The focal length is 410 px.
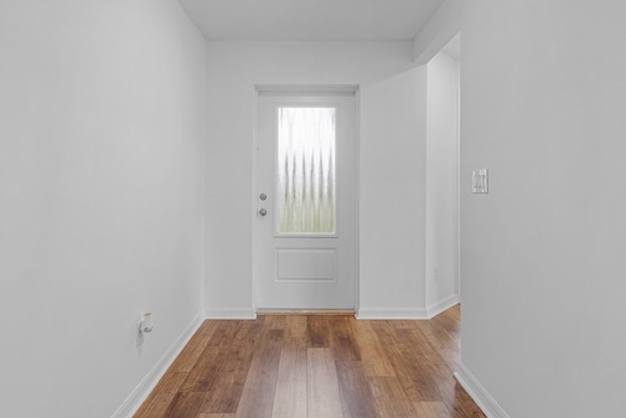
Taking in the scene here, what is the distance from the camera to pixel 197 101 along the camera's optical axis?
130 inches

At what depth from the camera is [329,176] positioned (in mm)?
3781

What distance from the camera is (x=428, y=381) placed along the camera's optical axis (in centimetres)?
245

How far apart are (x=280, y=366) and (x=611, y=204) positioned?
2054 millimetres

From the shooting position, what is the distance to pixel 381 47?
3.53 metres

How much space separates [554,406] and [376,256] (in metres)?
2.10

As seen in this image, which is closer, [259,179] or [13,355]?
[13,355]

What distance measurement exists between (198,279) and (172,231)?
0.85 meters

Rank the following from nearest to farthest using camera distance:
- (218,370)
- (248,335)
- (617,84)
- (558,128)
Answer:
1. (617,84)
2. (558,128)
3. (218,370)
4. (248,335)

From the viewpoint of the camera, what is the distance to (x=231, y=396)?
2.25 meters

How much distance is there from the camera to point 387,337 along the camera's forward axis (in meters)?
3.15

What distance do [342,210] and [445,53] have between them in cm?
184

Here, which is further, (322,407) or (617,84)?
(322,407)

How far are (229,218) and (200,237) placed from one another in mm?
303

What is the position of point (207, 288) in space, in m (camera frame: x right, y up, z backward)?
(-0.93, -0.70, -3.61)

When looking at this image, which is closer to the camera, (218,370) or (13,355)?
(13,355)

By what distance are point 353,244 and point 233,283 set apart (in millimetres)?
1142

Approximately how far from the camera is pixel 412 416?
2.07 meters

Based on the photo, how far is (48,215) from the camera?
4.64ft

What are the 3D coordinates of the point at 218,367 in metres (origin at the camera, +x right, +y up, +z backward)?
(-0.60, -1.01, -2.61)

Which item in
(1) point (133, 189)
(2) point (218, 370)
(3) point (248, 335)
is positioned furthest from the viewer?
(3) point (248, 335)

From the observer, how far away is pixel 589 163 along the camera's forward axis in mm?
1336

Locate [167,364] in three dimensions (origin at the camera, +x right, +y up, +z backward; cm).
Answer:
(-93, -99, -263)
